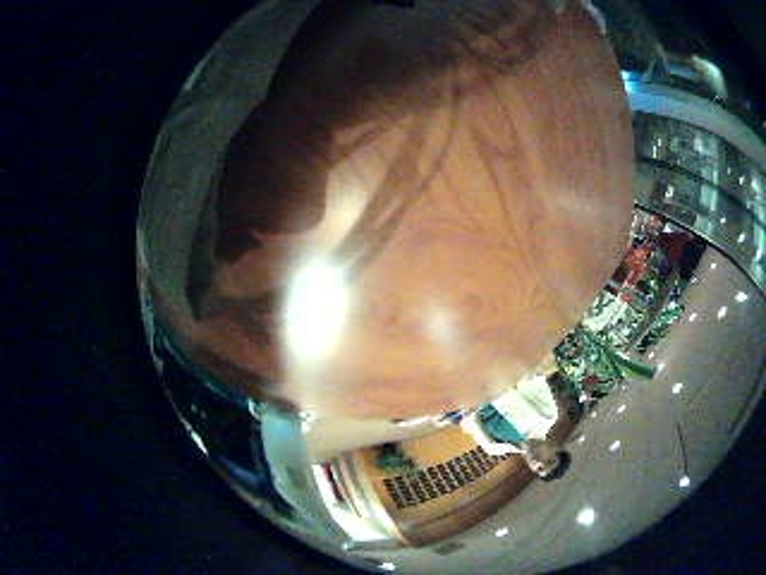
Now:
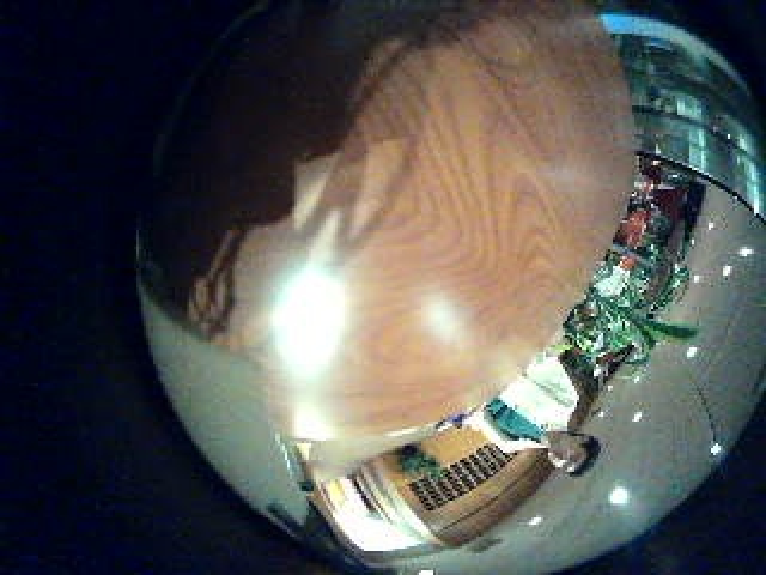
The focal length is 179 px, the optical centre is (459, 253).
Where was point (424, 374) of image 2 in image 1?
[476, 376]
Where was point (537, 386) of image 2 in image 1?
[524, 399]
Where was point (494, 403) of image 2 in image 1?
[486, 409]
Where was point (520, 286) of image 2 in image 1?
[528, 337]
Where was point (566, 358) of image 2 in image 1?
[554, 379]
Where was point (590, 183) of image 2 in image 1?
[577, 285]
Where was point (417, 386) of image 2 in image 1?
[470, 383]
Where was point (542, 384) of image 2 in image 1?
[529, 398]
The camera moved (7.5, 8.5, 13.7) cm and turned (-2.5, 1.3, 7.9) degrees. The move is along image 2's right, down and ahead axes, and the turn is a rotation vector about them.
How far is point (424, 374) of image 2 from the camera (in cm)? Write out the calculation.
Same point in image 1: (476, 376)
Lens distortion: too large to triangulate
Depth by eye ≈ 12.5 cm
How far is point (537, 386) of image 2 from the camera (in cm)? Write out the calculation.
Same point in image 1: (524, 399)
Lens distortion: too large to triangulate
Depth by eye ≈ 59.6 cm
